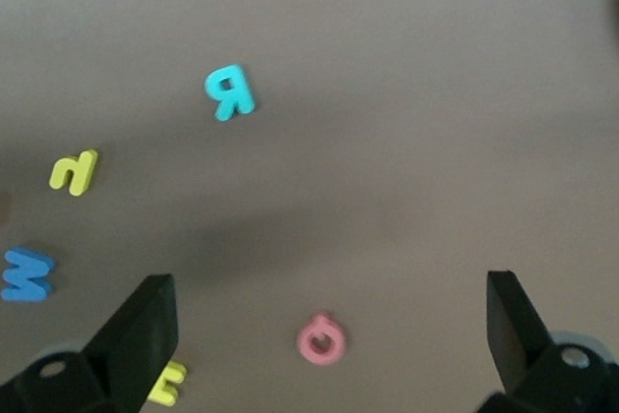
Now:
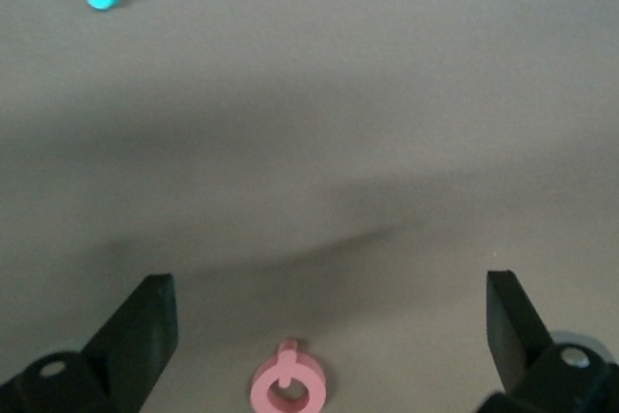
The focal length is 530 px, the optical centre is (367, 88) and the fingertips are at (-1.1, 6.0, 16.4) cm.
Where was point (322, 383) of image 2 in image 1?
[343, 338]
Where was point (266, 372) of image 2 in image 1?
[306, 329]
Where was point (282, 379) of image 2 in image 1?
[316, 333]
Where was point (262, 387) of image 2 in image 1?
[303, 338]
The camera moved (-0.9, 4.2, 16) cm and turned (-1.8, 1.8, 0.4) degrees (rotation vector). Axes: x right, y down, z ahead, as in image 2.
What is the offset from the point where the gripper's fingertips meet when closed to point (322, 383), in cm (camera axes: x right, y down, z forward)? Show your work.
In image 1: (343, 338)
Lens distortion: small
Corrected for the turn = (343, 338) rotated by (1.8, -1.8, -0.4) degrees = (328, 319)
Disparity in y = 319 − 383 = -64 px
Pixels from centre = 319 − 88 = 231 px
Depth = (focal length × move down − pixels from centre × move ahead) ÷ disparity = (530 × 4.2 − 231 × 16) ÷ (-64) = (2226 − 3696) ÷ (-64) = -1470 ÷ (-64) = 23.0 cm
Right of the camera ≈ -2.0 cm
Down from the camera ≈ 13.0 cm
From the fingertips = (right, down, depth) − fingertips = (-2.0, 13.0, 23.0) − (-1.1, 6.0, 16.4) = (-0.9, 7.0, 6.6) cm
Between the fingers? no
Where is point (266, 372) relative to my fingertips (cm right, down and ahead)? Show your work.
In image 1: (306, 329)
Lens distortion: small
Corrected for the turn = (306, 329) rotated by (1.8, -1.8, -0.4) degrees = (292, 311)
Disparity in y = 311 − 372 = -61 px
Pixels from centre = 311 − 88 = 223 px
Depth = (focal length × move down − pixels from centre × move ahead) ÷ disparity = (530 × 4.2 − 223 × 16) ÷ (-61) = (2226 − 3568) ÷ (-61) = -1342 ÷ (-61) = 22.0 cm
Right of the camera ≈ -4.2 cm
Down from the camera ≈ 12.0 cm
From the fingertips = (right, down, depth) − fingertips = (-4.2, 12.0, 22.0) − (-1.1, 6.0, 16.4) = (-3.1, 6.0, 5.6) cm
Between the fingers? no
